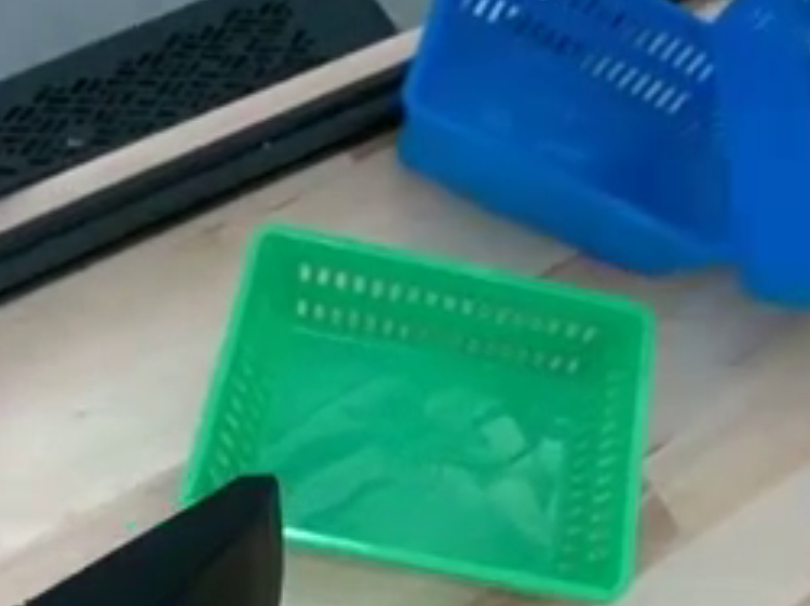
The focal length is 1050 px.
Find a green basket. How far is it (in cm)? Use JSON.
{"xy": [432, 406], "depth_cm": 43.6}
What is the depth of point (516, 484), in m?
0.429
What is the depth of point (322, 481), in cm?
41.6
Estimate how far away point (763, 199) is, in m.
0.424
